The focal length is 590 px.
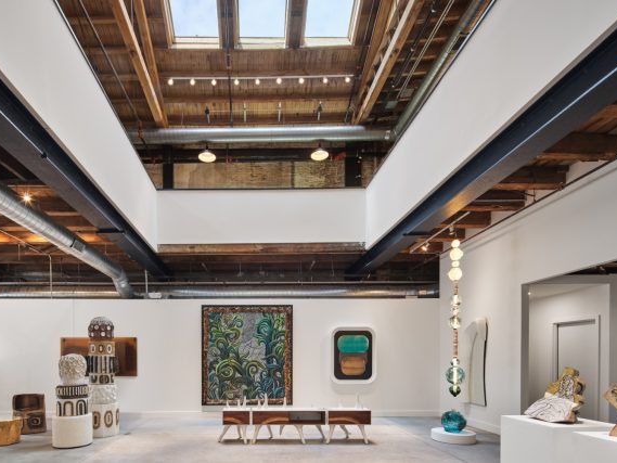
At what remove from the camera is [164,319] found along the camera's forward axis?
11707 mm

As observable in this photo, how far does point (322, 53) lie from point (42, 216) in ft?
17.4

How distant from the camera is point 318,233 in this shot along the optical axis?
1096 cm

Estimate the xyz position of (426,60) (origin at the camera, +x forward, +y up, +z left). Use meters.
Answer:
(10.14, 2.92, -2.00)

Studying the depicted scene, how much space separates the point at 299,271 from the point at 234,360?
9.52 feet

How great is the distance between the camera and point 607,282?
28.5 ft

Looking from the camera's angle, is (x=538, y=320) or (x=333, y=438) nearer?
(x=333, y=438)

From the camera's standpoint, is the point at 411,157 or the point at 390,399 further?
the point at 390,399

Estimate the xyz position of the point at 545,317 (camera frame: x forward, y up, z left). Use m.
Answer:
(11.05, -1.57, -4.33)

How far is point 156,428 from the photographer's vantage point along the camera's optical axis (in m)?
9.80

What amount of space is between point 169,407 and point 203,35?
7.04m

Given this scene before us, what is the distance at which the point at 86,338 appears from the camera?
11.3 m

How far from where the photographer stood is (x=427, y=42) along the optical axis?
824 centimetres

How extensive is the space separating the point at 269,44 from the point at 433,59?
2806 mm

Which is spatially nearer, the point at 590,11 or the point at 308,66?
the point at 590,11

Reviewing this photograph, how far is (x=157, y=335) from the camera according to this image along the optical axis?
11.7 meters

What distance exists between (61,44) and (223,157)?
7.94m

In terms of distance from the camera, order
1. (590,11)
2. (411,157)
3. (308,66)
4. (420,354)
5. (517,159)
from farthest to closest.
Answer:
(420,354)
(308,66)
(411,157)
(517,159)
(590,11)

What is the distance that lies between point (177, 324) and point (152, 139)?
379cm

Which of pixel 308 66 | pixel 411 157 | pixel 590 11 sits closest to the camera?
pixel 590 11

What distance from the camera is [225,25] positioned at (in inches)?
346

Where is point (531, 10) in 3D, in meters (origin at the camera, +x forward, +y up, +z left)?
(4.26, 1.56, -1.57)

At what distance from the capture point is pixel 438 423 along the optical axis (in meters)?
10.8
